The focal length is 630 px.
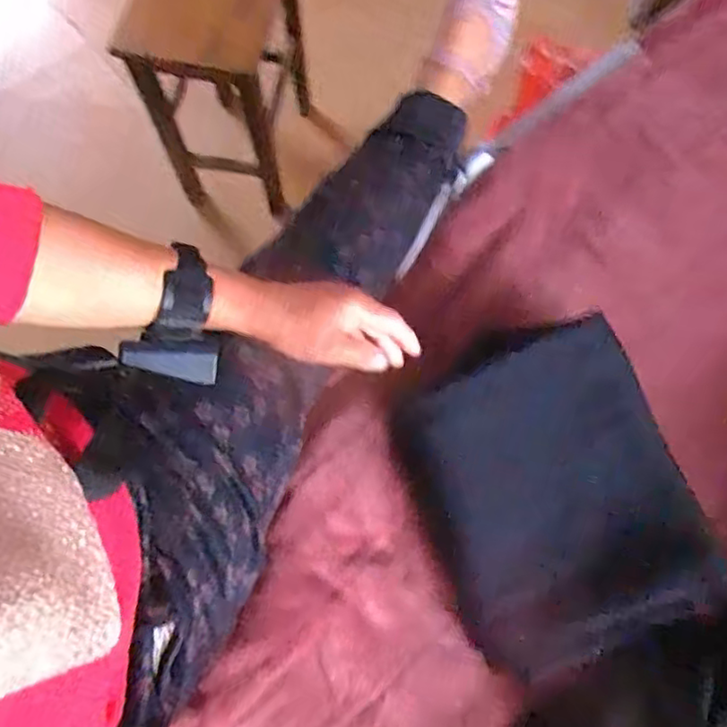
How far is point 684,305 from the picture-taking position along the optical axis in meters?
0.695

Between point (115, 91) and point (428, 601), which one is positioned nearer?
point (428, 601)

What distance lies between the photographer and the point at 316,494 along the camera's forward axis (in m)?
0.599

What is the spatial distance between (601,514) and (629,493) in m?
0.032

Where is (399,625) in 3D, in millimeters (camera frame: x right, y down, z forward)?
(33, 244, 584)

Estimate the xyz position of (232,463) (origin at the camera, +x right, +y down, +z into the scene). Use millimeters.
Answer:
(-104, 80, 501)

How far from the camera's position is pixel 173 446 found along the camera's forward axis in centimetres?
47.5

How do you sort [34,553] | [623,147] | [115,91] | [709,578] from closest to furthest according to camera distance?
[34,553], [709,578], [623,147], [115,91]

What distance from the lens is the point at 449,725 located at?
554 mm

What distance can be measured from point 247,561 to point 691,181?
2.145 ft

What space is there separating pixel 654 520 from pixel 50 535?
496mm

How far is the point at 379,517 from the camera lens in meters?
0.603

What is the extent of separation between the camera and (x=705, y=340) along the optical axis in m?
0.684

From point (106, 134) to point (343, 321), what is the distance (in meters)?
1.623

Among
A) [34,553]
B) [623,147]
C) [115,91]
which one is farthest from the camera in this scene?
[115,91]

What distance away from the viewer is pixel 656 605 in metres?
0.551

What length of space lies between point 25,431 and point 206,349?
14.9cm

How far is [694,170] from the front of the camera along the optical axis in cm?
75.2

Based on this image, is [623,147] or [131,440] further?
[623,147]

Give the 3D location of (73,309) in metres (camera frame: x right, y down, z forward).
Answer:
(-0.199, -0.037, 0.437)

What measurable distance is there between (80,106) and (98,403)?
65.22 inches

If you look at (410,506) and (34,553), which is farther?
(410,506)

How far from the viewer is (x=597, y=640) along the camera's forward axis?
0.553 metres
